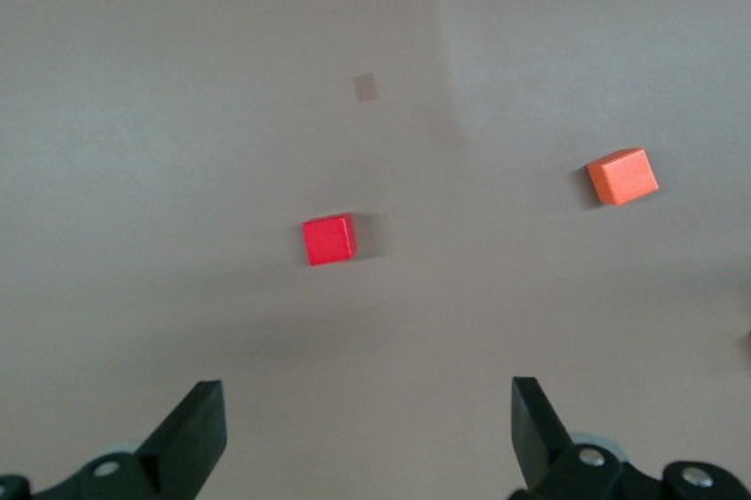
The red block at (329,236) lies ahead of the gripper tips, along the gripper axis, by 0.376 m.
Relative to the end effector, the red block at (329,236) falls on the left.
